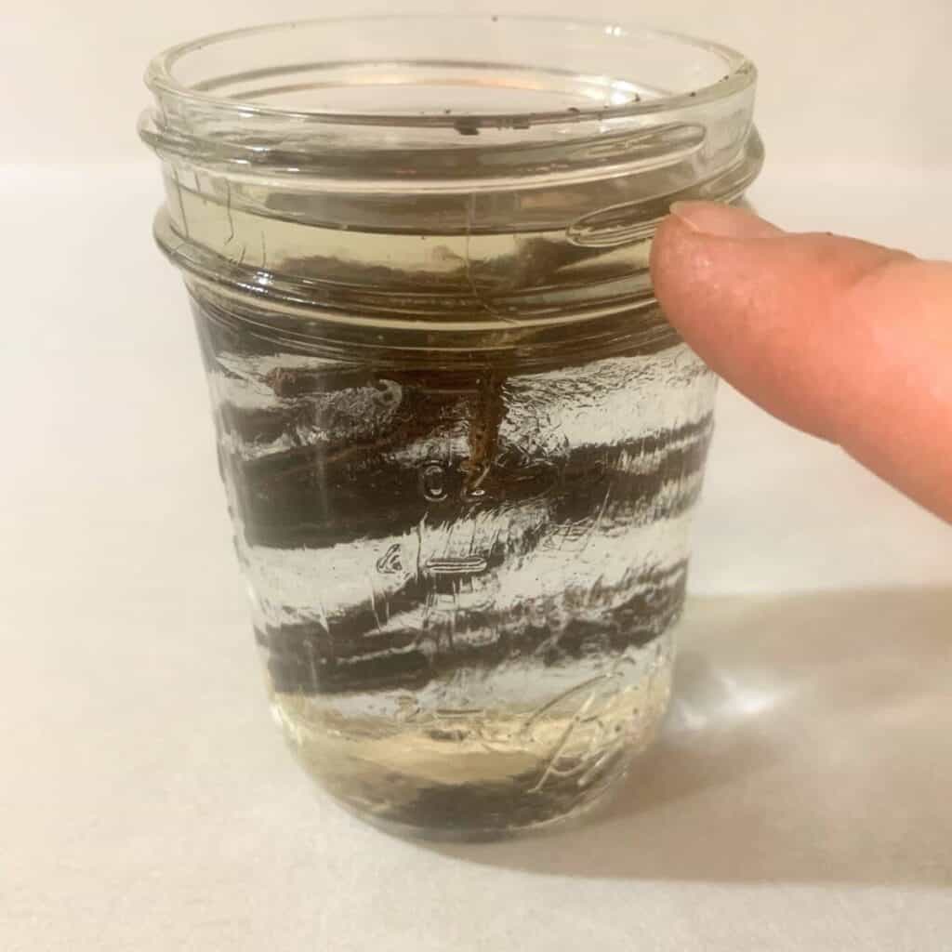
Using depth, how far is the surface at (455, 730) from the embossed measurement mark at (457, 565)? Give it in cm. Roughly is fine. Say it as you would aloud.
Two centimetres
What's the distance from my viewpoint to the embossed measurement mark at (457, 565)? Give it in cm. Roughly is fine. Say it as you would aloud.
Eighteen centimetres
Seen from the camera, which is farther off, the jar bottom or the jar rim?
The jar bottom
